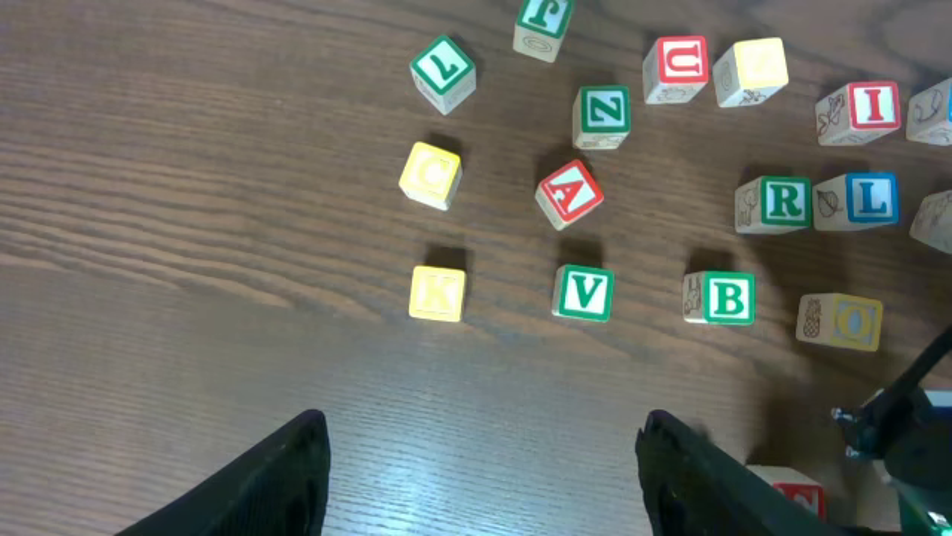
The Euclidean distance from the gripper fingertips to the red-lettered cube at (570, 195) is eight inches.
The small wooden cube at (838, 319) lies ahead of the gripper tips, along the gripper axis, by seven inches.
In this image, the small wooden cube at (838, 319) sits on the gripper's right.
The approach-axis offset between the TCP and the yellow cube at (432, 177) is eight inches.
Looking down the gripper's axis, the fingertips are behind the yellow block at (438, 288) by seven inches.
